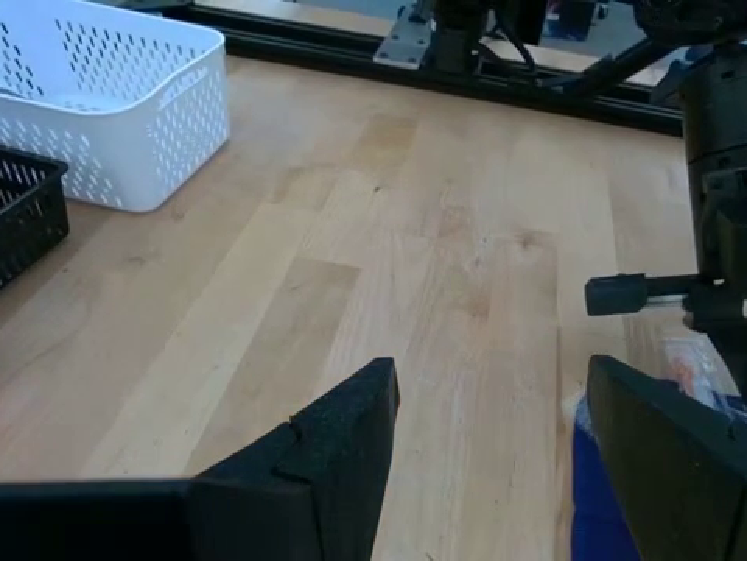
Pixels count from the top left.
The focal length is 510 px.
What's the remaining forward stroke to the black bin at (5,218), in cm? Looks like 18.3cm.
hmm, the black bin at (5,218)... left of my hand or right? left
